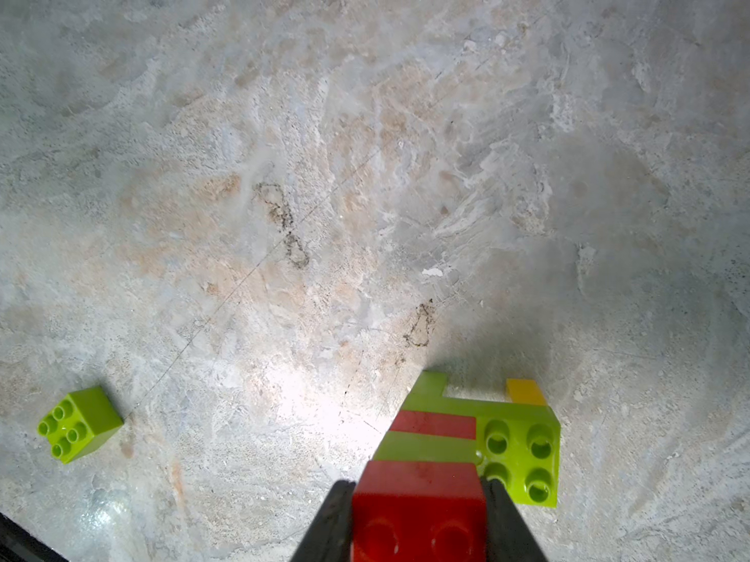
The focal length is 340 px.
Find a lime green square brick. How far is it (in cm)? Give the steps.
Location: (80, 424)
Endpoints: (63, 399), (95, 449)
Size in the image = √((95 − 63)² + (449 − 399)²) = 59 px
True size ≈ 3.6 cm
Distance from the camera = focal length × true size ÷ size in the image = 340 × 3.6 ÷ 59 = 20.7 cm
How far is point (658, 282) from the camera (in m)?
0.177
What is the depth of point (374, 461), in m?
0.093
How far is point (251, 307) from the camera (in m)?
0.214
